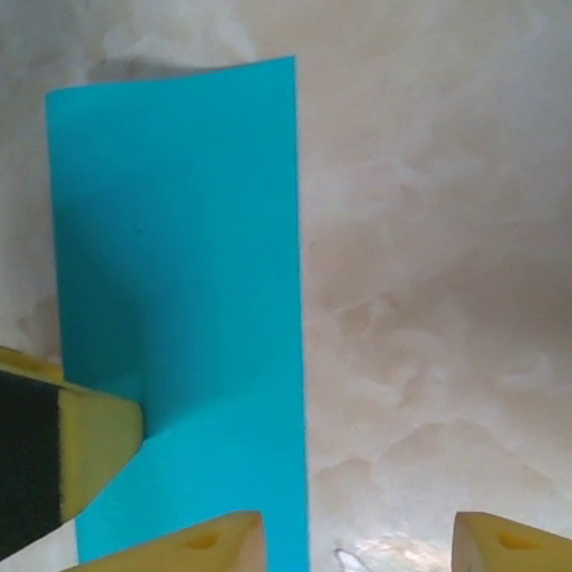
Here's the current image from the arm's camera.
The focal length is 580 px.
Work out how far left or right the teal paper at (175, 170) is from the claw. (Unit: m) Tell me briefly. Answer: For the teal paper: 0.057 meters left.
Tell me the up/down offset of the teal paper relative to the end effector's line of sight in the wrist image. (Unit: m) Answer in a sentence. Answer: I'd say 0.037 meters up.
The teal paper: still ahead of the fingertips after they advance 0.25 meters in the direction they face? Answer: No.
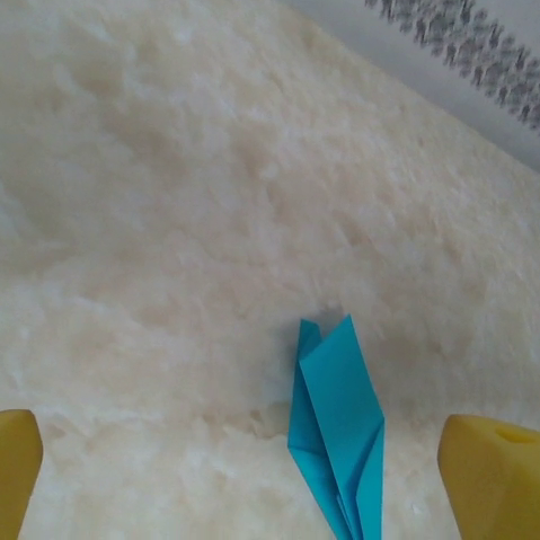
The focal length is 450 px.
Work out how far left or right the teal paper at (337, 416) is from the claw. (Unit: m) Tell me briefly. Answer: For the teal paper: 0.070 meters right.
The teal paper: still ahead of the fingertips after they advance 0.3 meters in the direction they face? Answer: No.
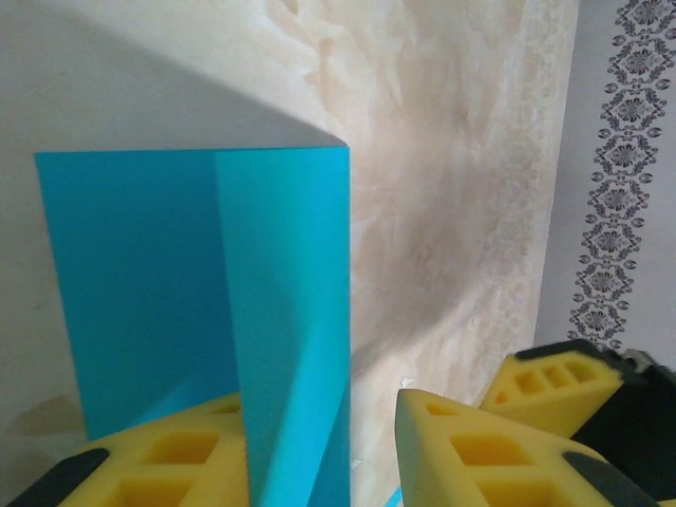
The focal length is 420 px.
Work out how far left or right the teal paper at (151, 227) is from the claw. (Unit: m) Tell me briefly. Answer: For the teal paper at (151, 227): 0.040 meters left.
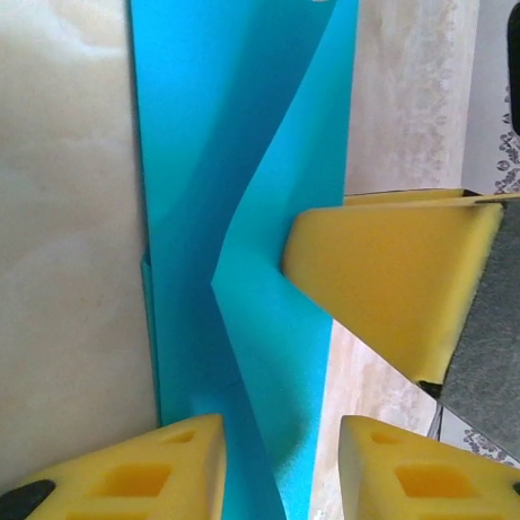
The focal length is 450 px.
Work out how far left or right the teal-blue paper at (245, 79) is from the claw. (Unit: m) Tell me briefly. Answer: For the teal-blue paper: 0.008 meters left.
